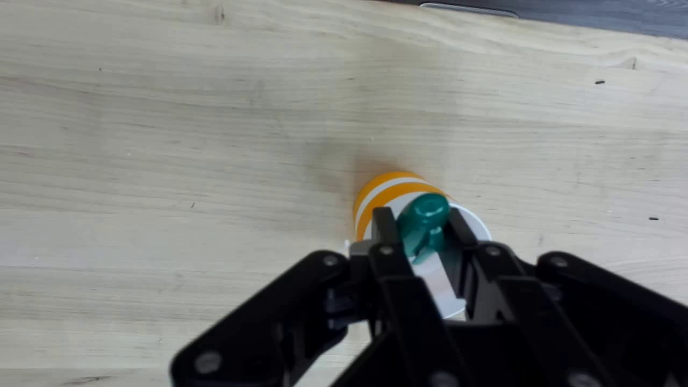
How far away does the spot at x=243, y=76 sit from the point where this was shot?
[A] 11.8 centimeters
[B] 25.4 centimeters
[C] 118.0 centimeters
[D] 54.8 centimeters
B
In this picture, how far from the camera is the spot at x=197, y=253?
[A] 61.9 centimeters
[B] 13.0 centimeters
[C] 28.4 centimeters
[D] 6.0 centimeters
C
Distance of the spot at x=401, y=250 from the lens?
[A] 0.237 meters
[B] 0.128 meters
B
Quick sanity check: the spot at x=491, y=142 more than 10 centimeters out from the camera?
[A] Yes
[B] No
A
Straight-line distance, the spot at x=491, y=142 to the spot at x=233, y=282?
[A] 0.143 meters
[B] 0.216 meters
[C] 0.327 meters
B
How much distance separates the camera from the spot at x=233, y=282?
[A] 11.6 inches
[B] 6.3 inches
A
